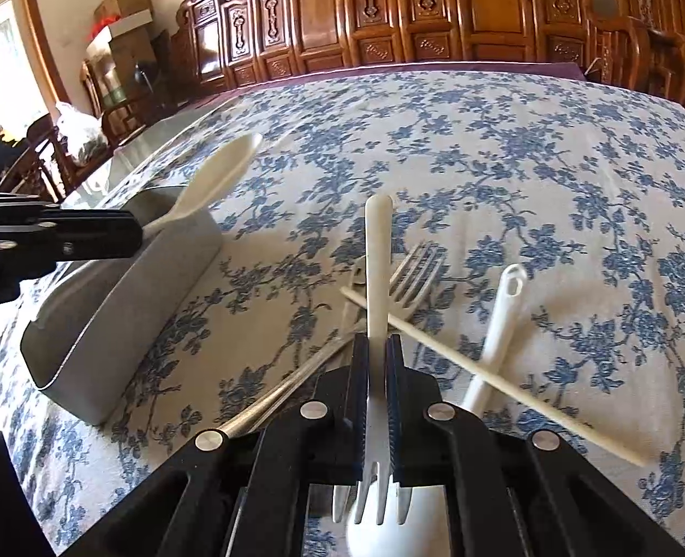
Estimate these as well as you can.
From the viewpoint of this photo, the surface at (x=295, y=227) is 11in away.
Measured from the camera, the farther of the surface at (x=620, y=322) and the surface at (x=117, y=172) is the surface at (x=117, y=172).
The straight-line distance between the surface at (x=186, y=100) and the surface at (x=414, y=543) is 84in.
Looking at the surface at (x=186, y=100) and the surface at (x=414, y=543), what sits nearer the lens is the surface at (x=414, y=543).
The distance from the surface at (x=117, y=172) to the surface at (x=620, y=322) is 35in.
The camera's distance to the surface at (x=208, y=332) comes out to 9in.
In camera coordinates, the surface at (x=329, y=331) has a depth of 8in.
